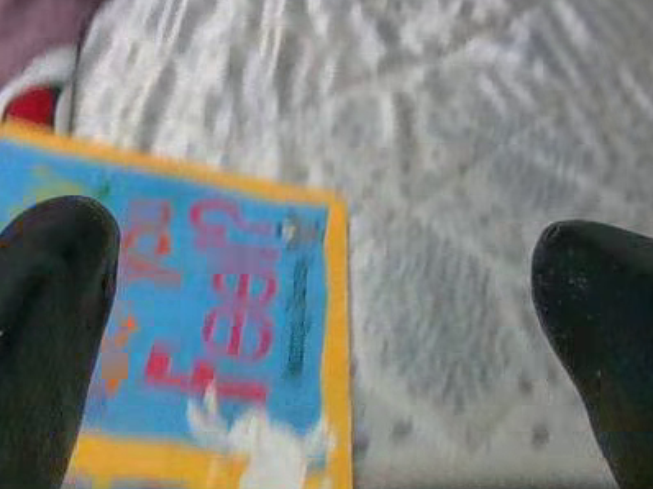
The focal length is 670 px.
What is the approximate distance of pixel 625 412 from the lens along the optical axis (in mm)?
82

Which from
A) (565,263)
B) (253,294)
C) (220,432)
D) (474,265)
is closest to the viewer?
(565,263)

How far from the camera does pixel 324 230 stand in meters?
0.321

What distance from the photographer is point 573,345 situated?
3.73 inches

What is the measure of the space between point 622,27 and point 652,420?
0.597m

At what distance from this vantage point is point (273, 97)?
1.355 ft

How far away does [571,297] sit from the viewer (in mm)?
94

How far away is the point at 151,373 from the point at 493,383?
137mm

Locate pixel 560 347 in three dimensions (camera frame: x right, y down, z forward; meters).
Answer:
(0.033, 0.015, 0.098)

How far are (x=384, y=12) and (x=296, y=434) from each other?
1.298ft

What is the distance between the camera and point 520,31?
0.544 m

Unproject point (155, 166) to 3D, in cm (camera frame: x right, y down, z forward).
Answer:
(-8.4, -3.8, 32.3)

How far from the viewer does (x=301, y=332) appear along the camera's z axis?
271 millimetres

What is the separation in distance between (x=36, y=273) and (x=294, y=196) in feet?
0.864

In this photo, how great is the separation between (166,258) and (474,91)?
269mm

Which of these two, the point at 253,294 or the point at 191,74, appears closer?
the point at 253,294

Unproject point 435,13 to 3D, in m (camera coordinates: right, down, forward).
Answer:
(0.090, -0.191, 0.547)

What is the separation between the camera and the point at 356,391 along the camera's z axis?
267 millimetres

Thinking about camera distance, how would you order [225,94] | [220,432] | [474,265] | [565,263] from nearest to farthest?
[565,263]
[220,432]
[474,265]
[225,94]

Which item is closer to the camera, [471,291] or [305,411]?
[305,411]

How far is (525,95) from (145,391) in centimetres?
34.4

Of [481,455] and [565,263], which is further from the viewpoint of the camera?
[481,455]

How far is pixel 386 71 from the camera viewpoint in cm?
45.9
